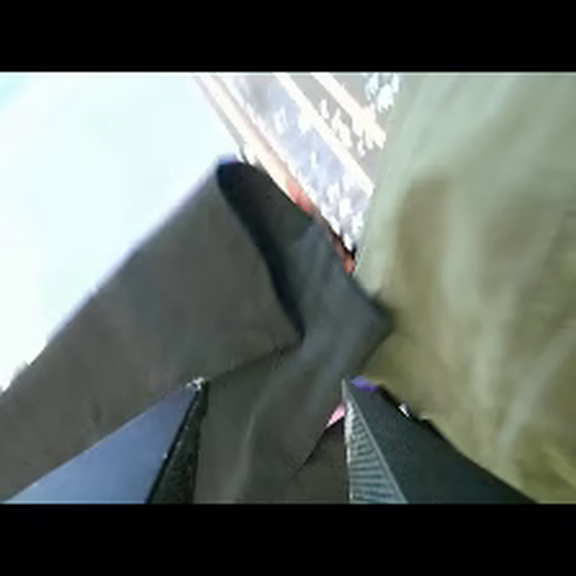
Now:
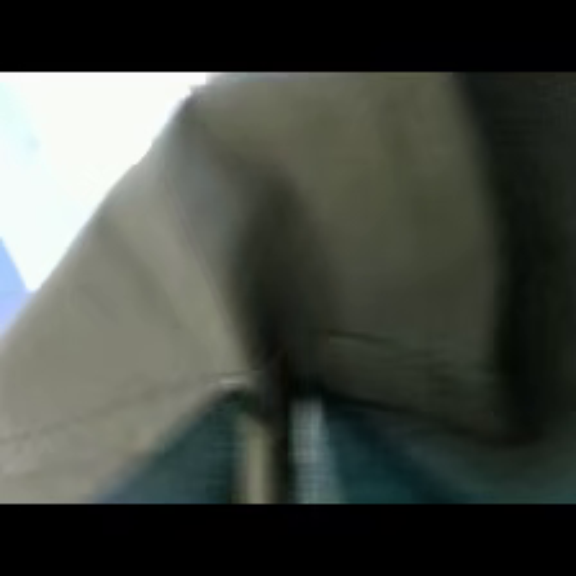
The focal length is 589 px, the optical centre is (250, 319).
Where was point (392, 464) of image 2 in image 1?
on the gripper
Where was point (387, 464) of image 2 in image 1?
on the gripper
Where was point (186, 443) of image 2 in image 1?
on the gripper
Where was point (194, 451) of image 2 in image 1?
on the gripper
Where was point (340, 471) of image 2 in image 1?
on the gripper
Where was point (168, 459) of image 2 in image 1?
on the gripper
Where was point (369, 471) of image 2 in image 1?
on the gripper
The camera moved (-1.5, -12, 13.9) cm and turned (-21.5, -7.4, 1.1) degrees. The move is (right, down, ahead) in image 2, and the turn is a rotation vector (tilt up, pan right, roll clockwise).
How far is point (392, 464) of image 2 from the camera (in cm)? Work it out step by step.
Match in image 1: it moves with the camera, so can't triangulate
Depth: about 11.4 cm
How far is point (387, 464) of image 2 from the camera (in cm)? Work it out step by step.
Match in image 1: it moves with the camera, so can't triangulate
Depth: about 11.4 cm
